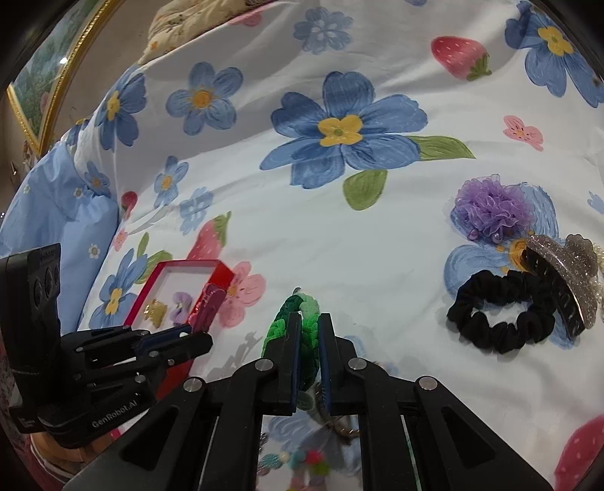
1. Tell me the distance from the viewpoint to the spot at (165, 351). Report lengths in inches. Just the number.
5.1
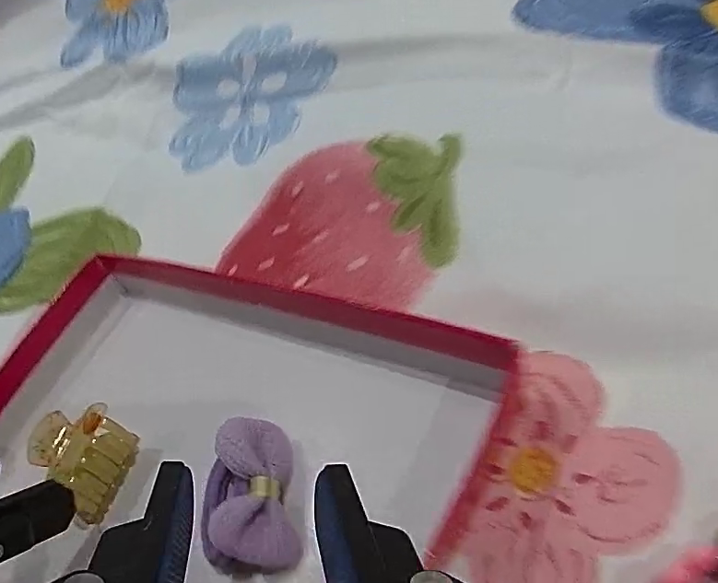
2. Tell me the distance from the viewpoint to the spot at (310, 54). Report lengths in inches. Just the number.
11.9
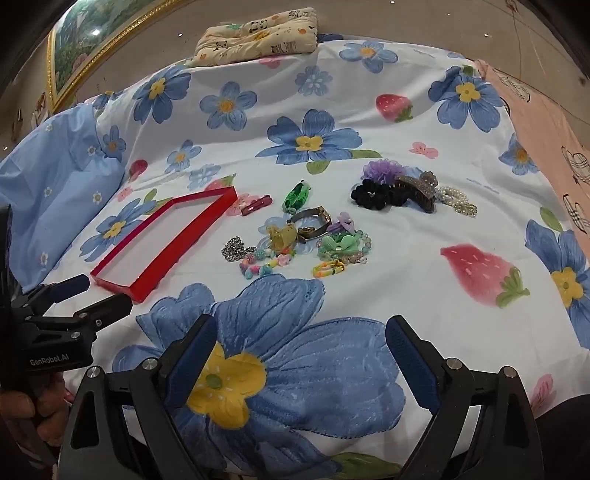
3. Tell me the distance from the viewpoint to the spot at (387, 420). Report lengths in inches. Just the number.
4.7
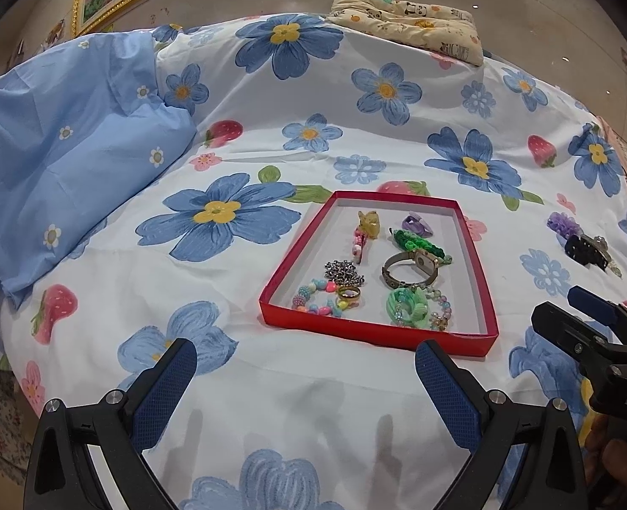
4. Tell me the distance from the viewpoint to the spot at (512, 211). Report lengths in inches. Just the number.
15.8
